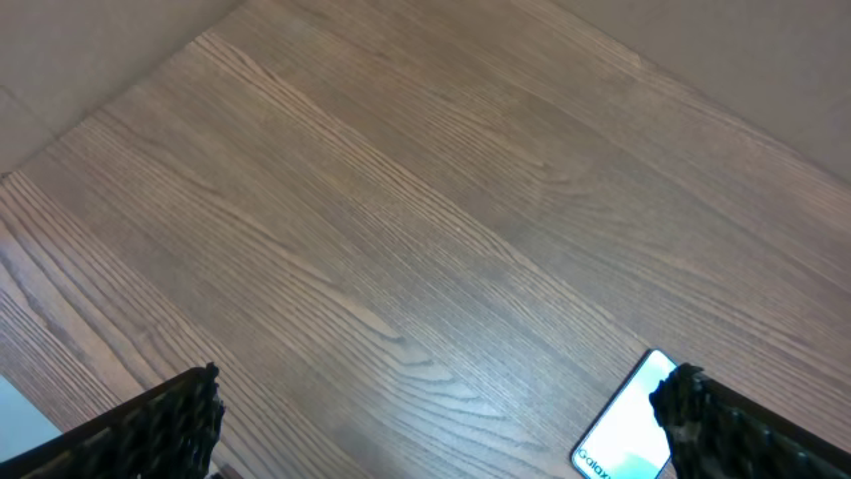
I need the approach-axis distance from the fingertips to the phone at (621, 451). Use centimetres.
That'd be 22.7 cm.

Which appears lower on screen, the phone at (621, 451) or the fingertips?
In the 2D image, the phone at (621, 451) appears lower than the fingertips.

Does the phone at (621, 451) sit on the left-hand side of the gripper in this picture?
nope

